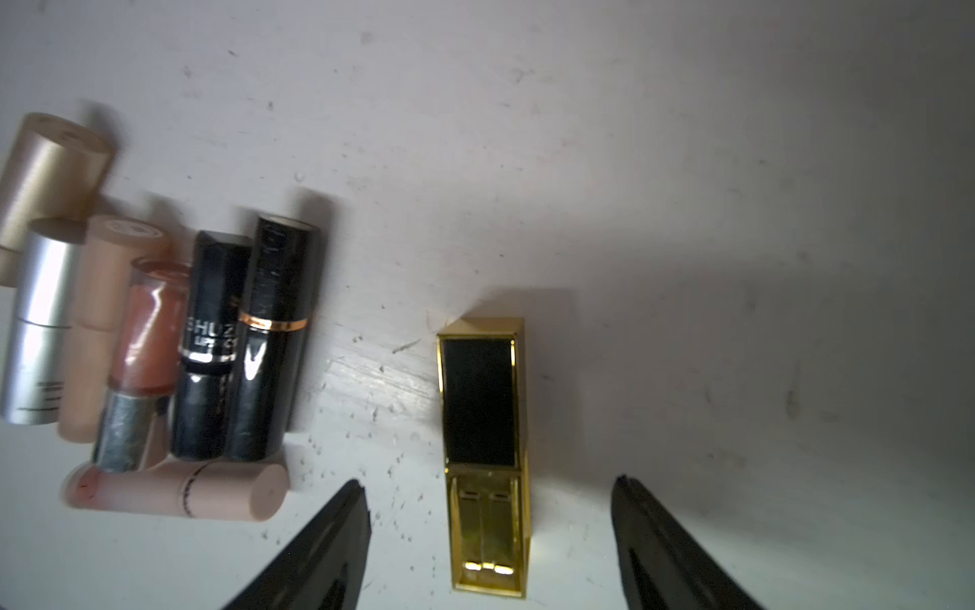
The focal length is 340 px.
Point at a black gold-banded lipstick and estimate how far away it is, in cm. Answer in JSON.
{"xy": [282, 268], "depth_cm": 10.7}
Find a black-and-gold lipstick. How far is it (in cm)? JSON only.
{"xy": [482, 344], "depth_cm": 9.4}
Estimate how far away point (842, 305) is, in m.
0.096
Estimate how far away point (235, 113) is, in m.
0.120
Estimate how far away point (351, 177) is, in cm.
11.5
